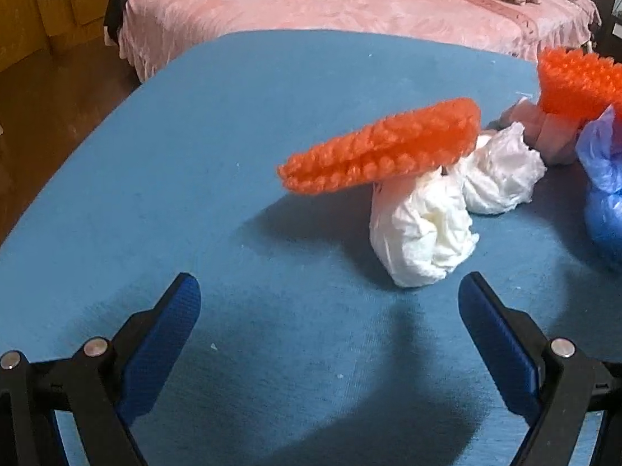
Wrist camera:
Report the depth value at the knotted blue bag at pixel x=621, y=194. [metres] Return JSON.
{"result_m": 0.140}
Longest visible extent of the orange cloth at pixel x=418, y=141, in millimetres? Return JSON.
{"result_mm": 70}
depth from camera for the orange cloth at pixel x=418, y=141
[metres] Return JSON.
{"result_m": 0.104}
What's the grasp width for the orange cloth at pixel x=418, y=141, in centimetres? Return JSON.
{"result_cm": 1.9}
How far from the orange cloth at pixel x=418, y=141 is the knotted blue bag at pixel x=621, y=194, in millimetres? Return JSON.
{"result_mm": 140}
